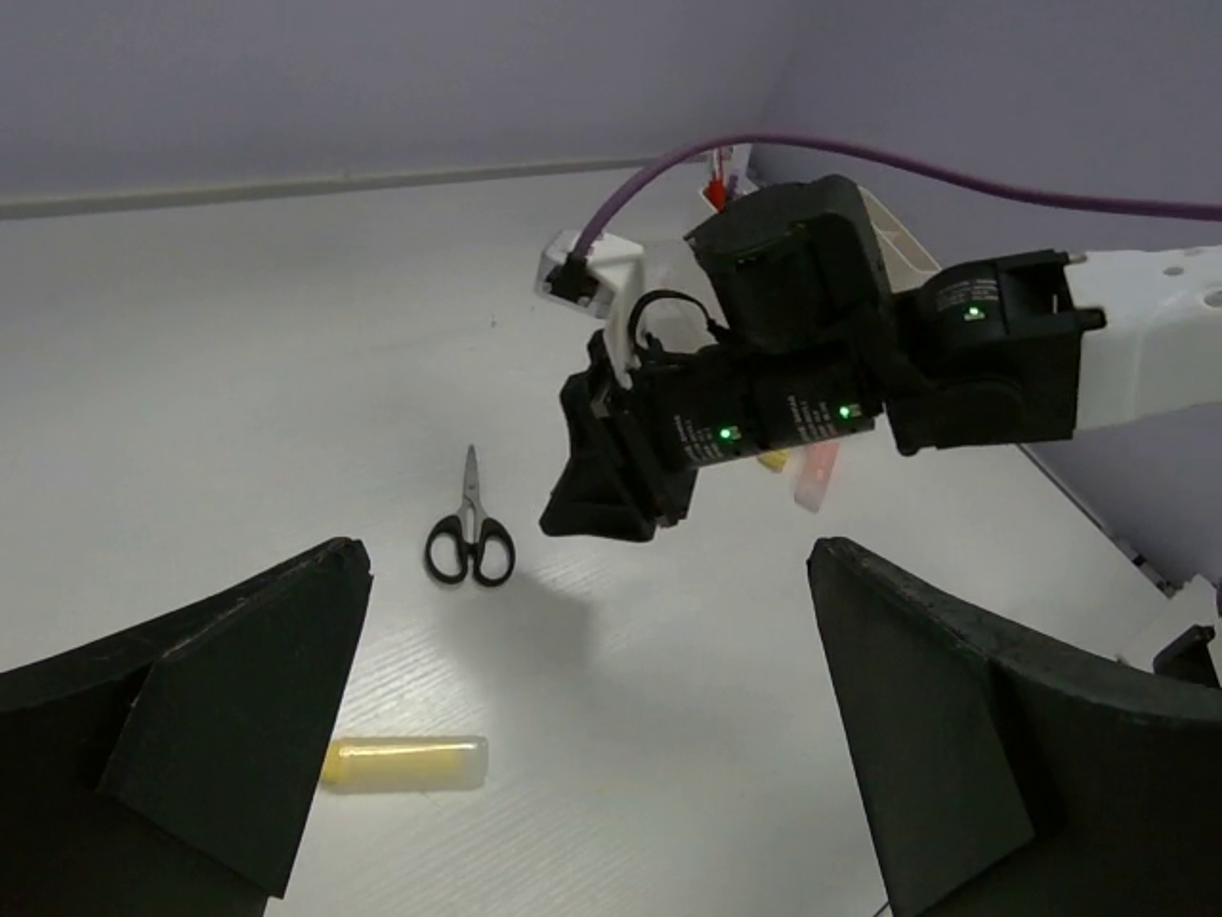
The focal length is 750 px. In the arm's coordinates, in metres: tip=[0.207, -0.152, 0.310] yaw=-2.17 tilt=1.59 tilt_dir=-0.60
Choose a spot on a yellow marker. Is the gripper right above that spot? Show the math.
Yellow marker: at (358, 765)
Going straight down, the gripper lands at: (425, 876)
Gap right in the picture ≈ -0.043 m
Gap up in the picture ≈ 0.047 m
Picture right, in the arm's axes = (cos(yaw), sin(yaw)) = (cos(-2.17), sin(-2.17)) = (-0.564, -0.826)
Picture up, in the arm's axes = (-sin(yaw), cos(yaw)) = (0.826, -0.564)
Move = gap right * picture right + gap up * picture up = -0.043 * (-0.564, -0.826) + 0.047 * (0.826, -0.564) = (0.063, 0.009) m
Goal = tip + move = (0.207, -0.152) + (0.063, 0.009) = (0.270, -0.143) m
Distance to move = sqrt(0.063^2 + 0.009^2) = 0.064 m
Lined up (within 0.02 m)? 0.064 >= 0.02, so no
